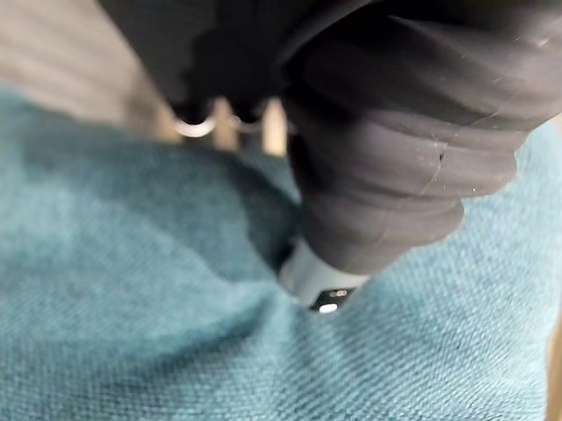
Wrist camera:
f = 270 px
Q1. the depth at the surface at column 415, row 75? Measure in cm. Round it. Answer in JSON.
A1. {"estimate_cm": 5}

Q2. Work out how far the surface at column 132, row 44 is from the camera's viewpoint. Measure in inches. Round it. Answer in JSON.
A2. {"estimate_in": 4}

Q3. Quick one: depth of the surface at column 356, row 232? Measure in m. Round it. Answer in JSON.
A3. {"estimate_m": 0.07}

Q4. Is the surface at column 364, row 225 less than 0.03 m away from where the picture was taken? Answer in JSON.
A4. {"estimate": false}

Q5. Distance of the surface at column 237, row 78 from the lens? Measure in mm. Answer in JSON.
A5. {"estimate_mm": 109}

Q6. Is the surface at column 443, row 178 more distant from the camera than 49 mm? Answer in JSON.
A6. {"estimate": true}

